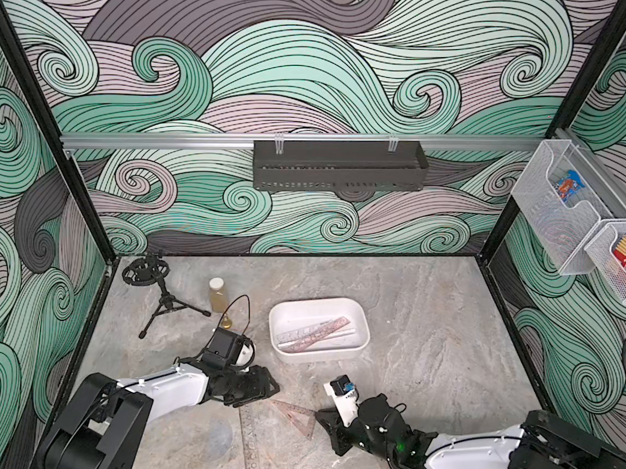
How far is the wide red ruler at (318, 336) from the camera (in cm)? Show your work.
Real size ≈ 20.2 cm
Edge pixels: (284, 351), (351, 321)
Size in the image = √((351 − 284)² + (351 − 321)²) = 73 px
Focal length ≈ 400 px
Distance = focal length × real size ÷ size in the image = 400 × 20.2 ÷ 73 = 110.7 cm
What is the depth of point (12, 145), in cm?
83.5
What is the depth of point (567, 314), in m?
0.934
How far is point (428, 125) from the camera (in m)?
0.962
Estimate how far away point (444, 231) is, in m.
1.220
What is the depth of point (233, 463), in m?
0.841
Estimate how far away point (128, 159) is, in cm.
103.2
